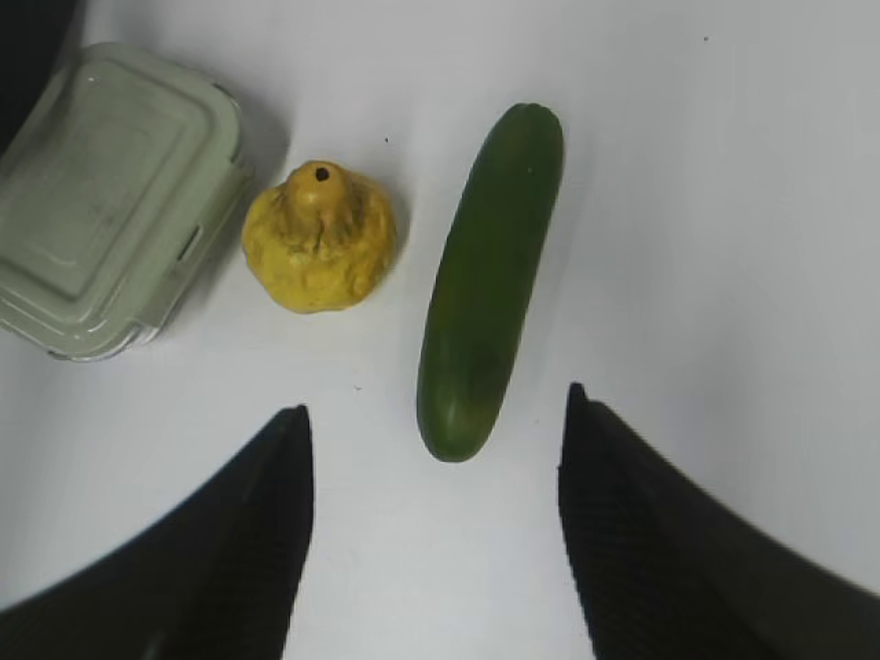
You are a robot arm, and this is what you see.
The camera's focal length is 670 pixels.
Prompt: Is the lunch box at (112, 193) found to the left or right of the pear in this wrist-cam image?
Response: left

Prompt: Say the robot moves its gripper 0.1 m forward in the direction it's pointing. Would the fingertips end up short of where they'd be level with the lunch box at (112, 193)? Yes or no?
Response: Yes

